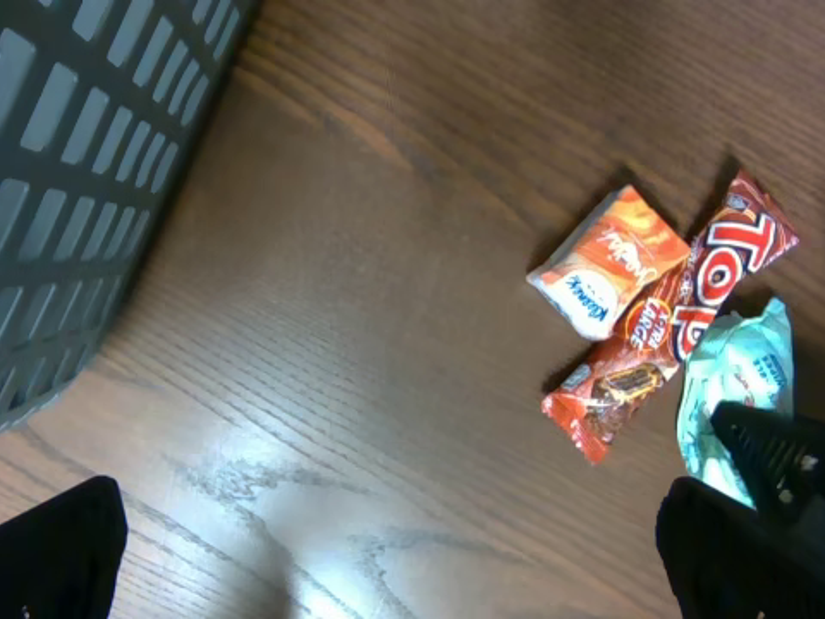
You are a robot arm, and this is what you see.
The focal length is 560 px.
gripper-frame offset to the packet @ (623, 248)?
Go 126 millimetres to the right, 29 millimetres down and 212 millimetres forward.
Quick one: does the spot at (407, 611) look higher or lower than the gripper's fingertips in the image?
In the image, the spot at (407, 611) appears lower than the gripper's fingertips.
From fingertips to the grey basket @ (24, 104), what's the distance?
Distance is 144 millimetres.
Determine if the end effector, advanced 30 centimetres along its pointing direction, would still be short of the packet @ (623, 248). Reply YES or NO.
NO
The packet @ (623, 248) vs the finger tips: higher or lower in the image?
In the image, the packet @ (623, 248) appears higher than the finger tips.
